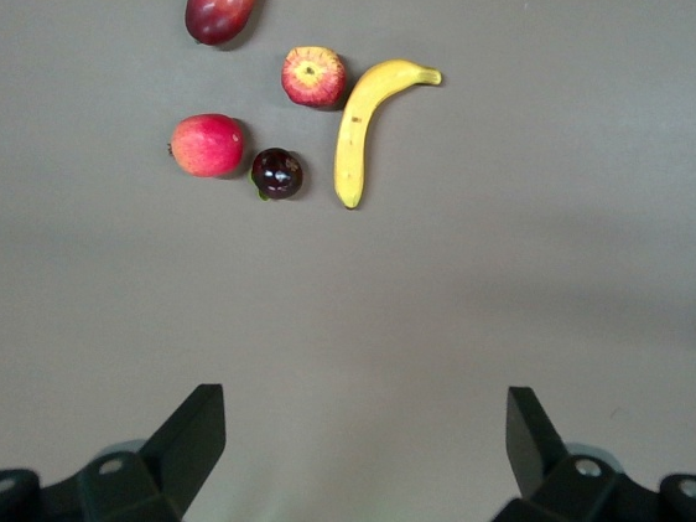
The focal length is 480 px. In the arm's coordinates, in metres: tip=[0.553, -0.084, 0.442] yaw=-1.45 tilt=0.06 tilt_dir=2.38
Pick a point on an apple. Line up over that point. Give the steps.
Apple: at (312, 72)
Spot straight below the gripper: (404, 233)
Offset right in the image ≈ -0.095 m
Offset up in the image ≈ 0.186 m
Image right, in the arm's axes = (cos(yaw), sin(yaw)) = (cos(-1.45), sin(-1.45)) = (0.121, -0.993)
Image up, in the arm's axes = (-sin(yaw), cos(yaw)) = (0.993, 0.121)
Move = offset right · image right + offset up · image up = -0.095 · (0.121, -0.993) + 0.186 · (0.993, 0.121) = (0.173, 0.117) m
Goal = tip + move = (0.553, -0.084) + (0.173, 0.117) = (0.726, 0.033) m
Length of the move = √(0.173² + 0.117²) = 0.209 m
Lined up to begin with (within 0.02 m)? 0.209 ≥ 0.02, so no
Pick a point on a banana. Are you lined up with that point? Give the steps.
Banana: at (387, 78)
Spot straight below the gripper: (404, 233)
Offset right in the image ≈ -0.017 m
Offset up in the image ≈ 0.182 m
Image right, in the arm's axes = (cos(yaw), sin(yaw)) = (cos(-1.45), sin(-1.45)) = (0.121, -0.993)
Image up, in the arm's axes = (-sin(yaw), cos(yaw)) = (0.993, 0.121)
Move = offset right · image right + offset up · image up = -0.017 · (0.121, -0.993) + 0.182 · (0.993, 0.121) = (0.179, 0.039) m
Goal = tip + move = (0.553, -0.084) + (0.179, 0.039) = (0.732, -0.045) m
Length of the move = √(0.179² + 0.039²) = 0.183 m
Lined up (within 0.02 m)? 0.183 ≥ 0.02, so no
